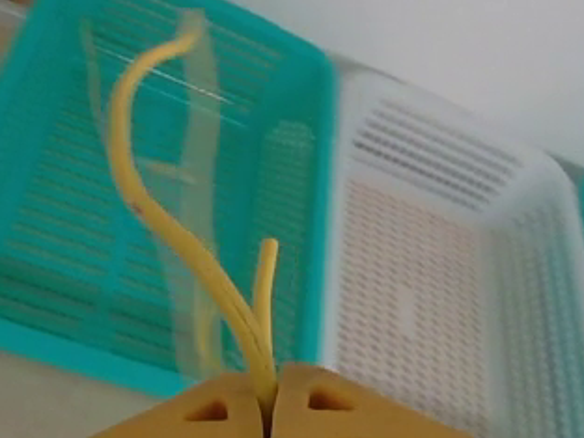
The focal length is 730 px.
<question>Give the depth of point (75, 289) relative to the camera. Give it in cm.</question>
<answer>Its depth is about 54.4 centimeters.</answer>
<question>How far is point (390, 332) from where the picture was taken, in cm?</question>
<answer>Roughly 66.7 centimeters from the viewpoint.</answer>
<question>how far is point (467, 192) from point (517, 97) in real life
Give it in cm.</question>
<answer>Around 11.6 centimeters, point to point.</answer>
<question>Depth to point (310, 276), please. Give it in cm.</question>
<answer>I'd say 52.8 centimeters.</answer>
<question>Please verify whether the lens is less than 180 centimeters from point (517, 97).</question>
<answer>yes</answer>
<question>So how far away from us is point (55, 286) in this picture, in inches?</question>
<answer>Depth: 21.2 inches.</answer>
